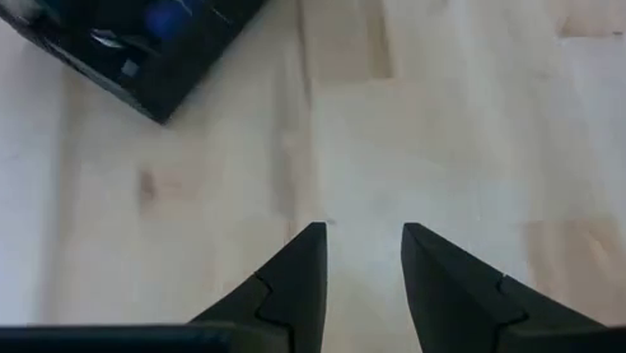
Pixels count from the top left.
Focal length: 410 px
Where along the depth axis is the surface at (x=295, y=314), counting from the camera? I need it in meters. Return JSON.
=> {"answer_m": 0.063}
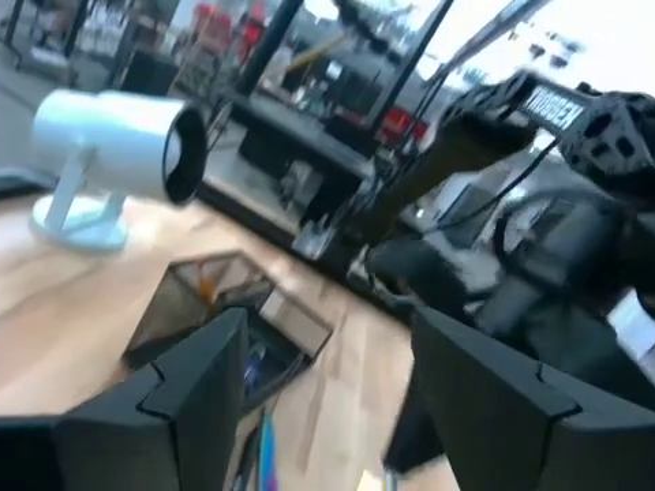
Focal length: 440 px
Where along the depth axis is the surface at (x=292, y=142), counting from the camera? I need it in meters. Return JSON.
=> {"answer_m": 1.102}
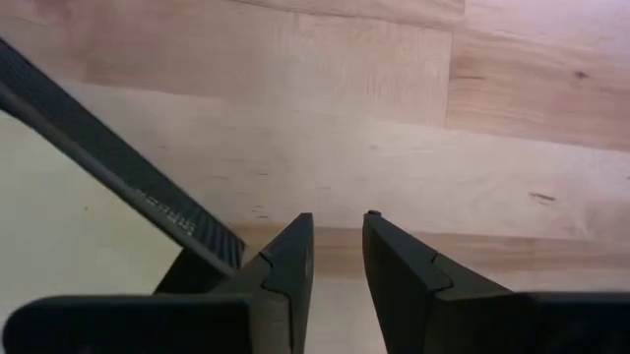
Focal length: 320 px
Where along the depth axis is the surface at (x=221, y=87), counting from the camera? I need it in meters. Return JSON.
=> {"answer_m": 0.123}
